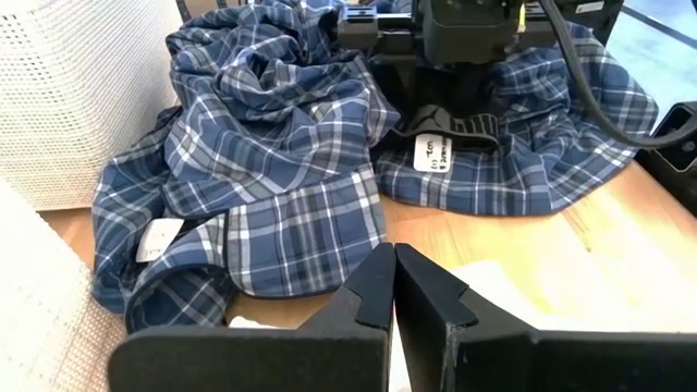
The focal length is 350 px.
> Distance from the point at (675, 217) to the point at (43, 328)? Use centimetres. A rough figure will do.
Best guess: 46 cm.
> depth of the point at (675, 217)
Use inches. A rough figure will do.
Looks like 11 in.
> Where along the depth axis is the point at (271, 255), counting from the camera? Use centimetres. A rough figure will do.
Approximately 24 cm.
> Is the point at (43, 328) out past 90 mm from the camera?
yes
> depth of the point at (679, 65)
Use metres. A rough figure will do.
Maybe 2.15 m.
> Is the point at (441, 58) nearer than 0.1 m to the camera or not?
no
